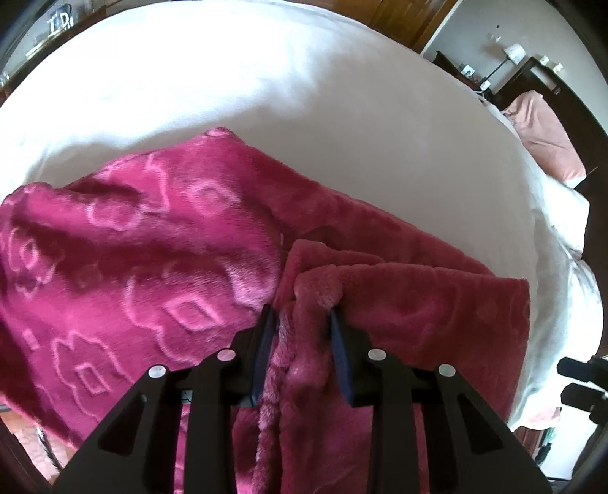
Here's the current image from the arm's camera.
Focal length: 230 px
Question: Estimate the depth separation of the spot at (257, 301) relative to the spot at (352, 393). A rough figure will do. Tell me briefly.
Answer: Approximately 9 centimetres.

Question: The spot at (231, 183) — depth? A rough figure will do. Tell me briefly.
Answer: 17 centimetres, roughly.

Question: What distance is the spot at (206, 242) from the camera at? A rough figure will do. Tell me briefly.
Answer: The depth is 17 centimetres.

Question: Estimate the camera's range to the spot at (388, 100). A rough figure will do. Tell me briefly.
Answer: I'd say 27 centimetres.

Question: From where this photo was taken, how far away is the spot at (414, 112)? A rough figure will do. Tell me briefly.
Answer: The camera is 28 centimetres from the spot at (414, 112).

Question: Give an estimate of the distance between the spot at (408, 97) and the spot at (388, 100). A rough figure will do. Tell me briefly.
Answer: About 5 centimetres, straight-line.

